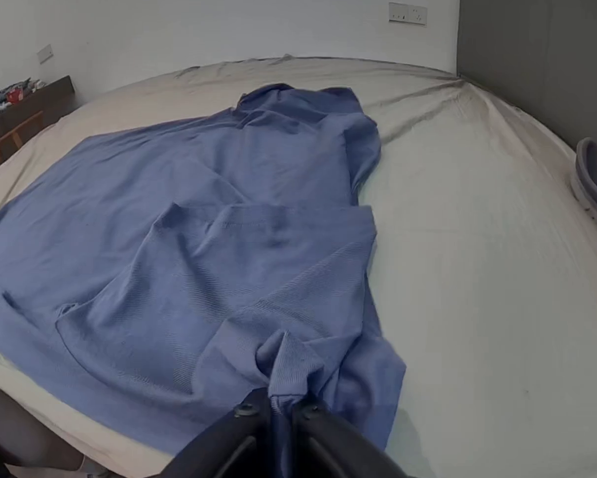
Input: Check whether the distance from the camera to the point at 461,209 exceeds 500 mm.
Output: no
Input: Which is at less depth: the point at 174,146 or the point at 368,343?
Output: the point at 368,343
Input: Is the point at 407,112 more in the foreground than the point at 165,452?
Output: no
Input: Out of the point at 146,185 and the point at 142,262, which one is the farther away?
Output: the point at 146,185
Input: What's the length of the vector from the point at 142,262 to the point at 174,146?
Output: 256 mm
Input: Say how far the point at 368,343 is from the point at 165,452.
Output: 129 mm
